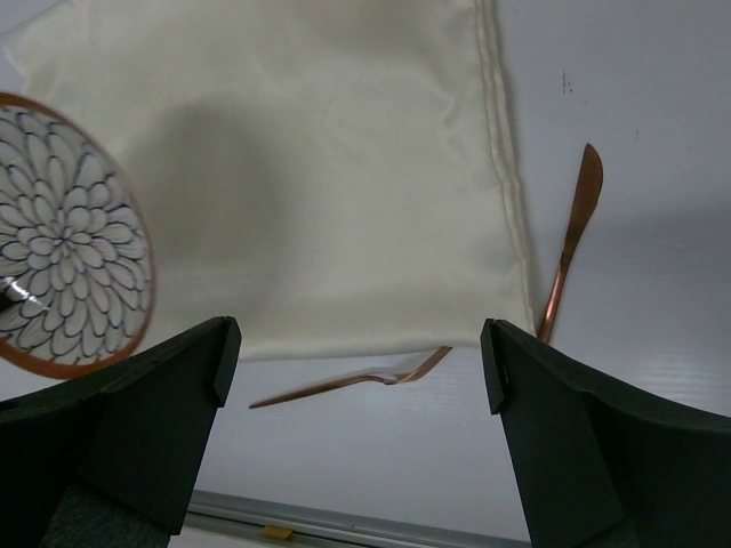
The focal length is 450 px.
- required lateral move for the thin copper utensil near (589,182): right
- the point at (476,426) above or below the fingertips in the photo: below
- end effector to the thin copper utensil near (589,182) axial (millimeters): 148
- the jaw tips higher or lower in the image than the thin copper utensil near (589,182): lower
